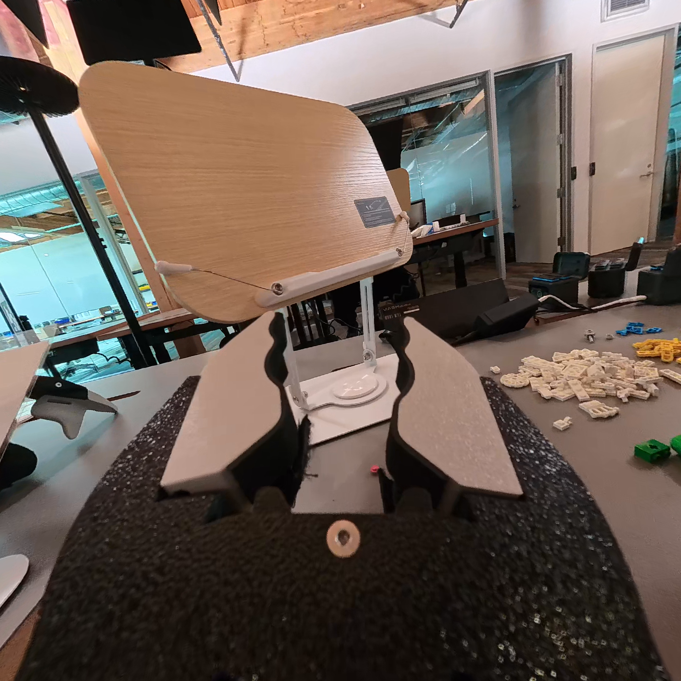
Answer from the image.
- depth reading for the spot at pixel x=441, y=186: 3.7 meters
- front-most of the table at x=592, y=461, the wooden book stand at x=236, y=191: The table
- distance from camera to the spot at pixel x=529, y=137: 4.1 meters
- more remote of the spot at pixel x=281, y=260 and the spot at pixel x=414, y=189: The spot at pixel x=414, y=189
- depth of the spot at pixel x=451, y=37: 3.2 meters
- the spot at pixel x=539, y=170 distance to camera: 4.0 meters
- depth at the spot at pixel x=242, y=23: 2.9 meters
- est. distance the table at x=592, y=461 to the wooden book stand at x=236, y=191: 0.4 meters
